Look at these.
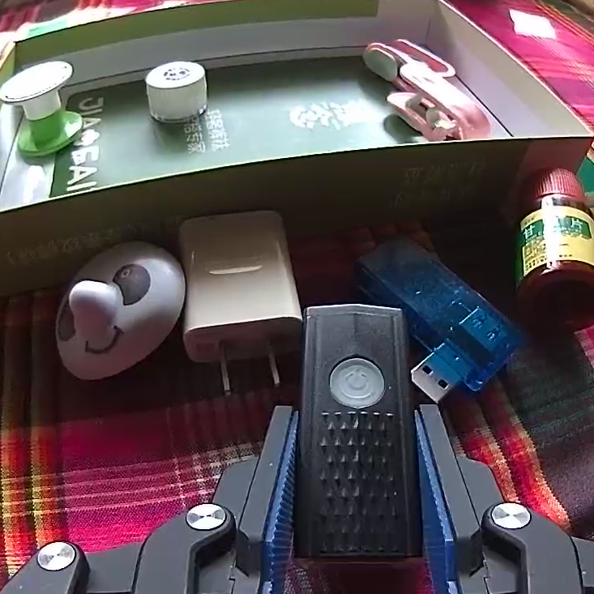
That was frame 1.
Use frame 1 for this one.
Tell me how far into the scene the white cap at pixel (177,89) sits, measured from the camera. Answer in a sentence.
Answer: Looking through the camera, the white cap at pixel (177,89) is about 193 mm away.
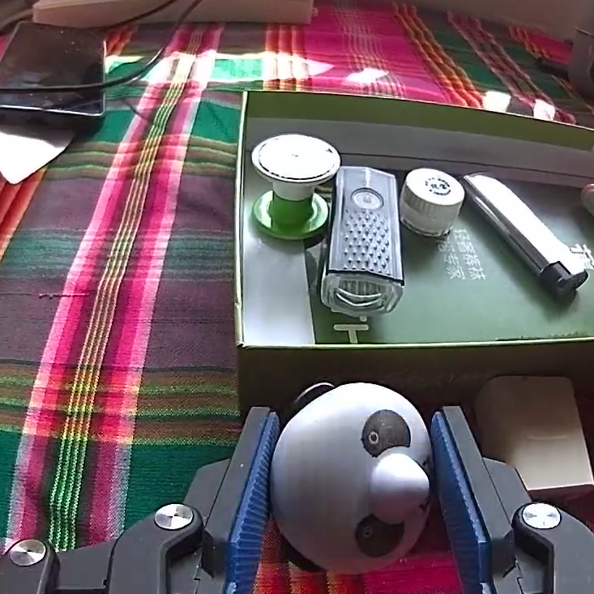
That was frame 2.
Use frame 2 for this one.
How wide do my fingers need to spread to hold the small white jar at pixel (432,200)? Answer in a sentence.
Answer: The small white jar at pixel (432,200) has a width of 27 mm.
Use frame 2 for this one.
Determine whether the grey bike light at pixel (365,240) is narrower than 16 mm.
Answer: Nope.
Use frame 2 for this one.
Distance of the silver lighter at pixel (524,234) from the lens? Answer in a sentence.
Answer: As far as I can tell, the silver lighter at pixel (524,234) is 218 mm from the camera.
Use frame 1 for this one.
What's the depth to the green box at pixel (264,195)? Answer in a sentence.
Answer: Looking through the camera, the green box at pixel (264,195) is about 149 mm away.
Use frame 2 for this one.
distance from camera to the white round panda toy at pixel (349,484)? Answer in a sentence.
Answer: The white round panda toy at pixel (349,484) has a depth from the camera of 99 mm.
